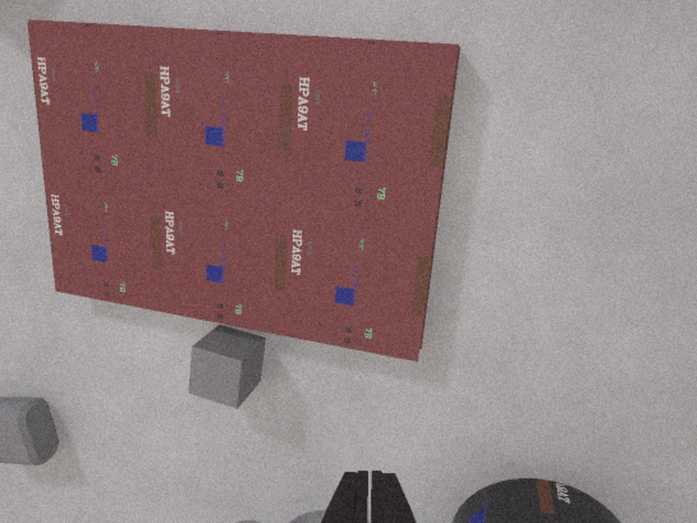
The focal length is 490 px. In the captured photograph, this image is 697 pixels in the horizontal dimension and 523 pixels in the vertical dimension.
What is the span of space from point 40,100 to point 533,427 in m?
0.275

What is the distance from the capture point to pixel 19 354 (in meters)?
0.303

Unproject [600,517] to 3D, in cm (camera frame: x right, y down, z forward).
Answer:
(11.0, 11.1, 21.5)

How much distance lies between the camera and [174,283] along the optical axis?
0.242 meters

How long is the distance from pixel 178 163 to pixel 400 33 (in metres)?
0.111

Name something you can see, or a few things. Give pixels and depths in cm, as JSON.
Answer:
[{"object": "plug", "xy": [12, 430], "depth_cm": 29.2}, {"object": "book", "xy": [247, 175], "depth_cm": 21.5}, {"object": "block", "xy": [227, 366], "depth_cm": 23.1}]

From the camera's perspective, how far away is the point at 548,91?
0.186 m

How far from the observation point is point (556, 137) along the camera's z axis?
0.189m

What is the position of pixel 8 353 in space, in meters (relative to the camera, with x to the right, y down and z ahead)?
(-0.205, 0.055, 0.305)

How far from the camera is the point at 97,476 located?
0.315m

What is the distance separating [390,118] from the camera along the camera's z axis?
192 millimetres

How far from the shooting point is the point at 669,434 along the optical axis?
0.694 feet

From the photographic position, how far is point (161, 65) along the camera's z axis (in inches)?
8.30

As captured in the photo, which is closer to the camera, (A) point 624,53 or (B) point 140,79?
(A) point 624,53

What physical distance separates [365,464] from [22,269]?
0.218 meters

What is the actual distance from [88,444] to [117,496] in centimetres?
3.8
